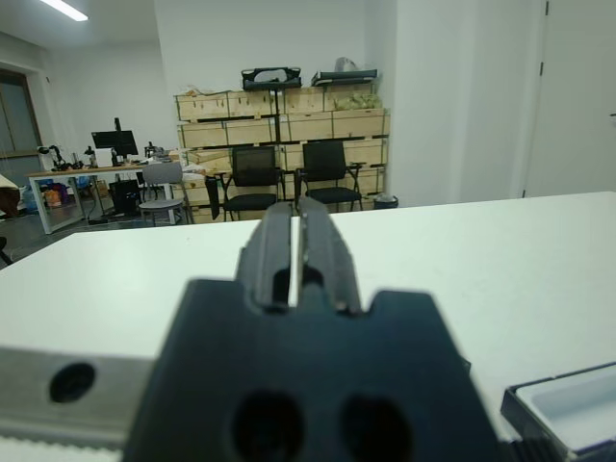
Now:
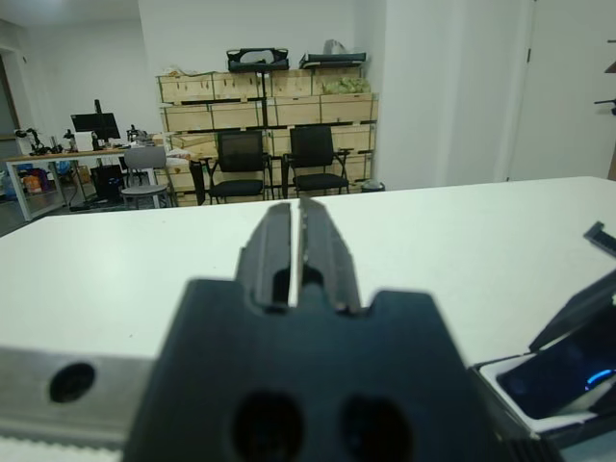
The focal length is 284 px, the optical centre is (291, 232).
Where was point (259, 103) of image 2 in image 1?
[272, 120]
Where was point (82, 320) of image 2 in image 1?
[117, 336]
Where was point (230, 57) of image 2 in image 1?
[245, 76]
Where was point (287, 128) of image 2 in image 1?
[299, 143]
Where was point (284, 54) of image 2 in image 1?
[296, 72]
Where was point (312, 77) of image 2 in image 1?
[324, 94]
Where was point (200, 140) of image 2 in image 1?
[215, 155]
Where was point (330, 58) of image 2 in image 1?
[342, 75]
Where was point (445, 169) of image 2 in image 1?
[459, 183]
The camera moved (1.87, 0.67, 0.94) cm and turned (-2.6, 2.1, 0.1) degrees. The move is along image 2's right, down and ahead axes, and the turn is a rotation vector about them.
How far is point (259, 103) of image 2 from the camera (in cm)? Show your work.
Same point in image 1: (272, 120)
Lens distortion: small
With the camera's turn undone = (272, 120) rotated by (2.6, -2.1, -0.1) degrees = (261, 104)
Shift in x = 261 - 259 = 2 px, too small to triangulate
Depth ~ 283.9 cm
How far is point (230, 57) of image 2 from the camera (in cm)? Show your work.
Same point in image 1: (245, 76)
Lens distortion: small
With the camera's turn undone = (245, 76) rotated by (2.6, -2.1, -0.1) degrees = (233, 58)
Shift in x = 233 - 230 = 3 px, too small to triangulate
Depth ~ 272.9 cm
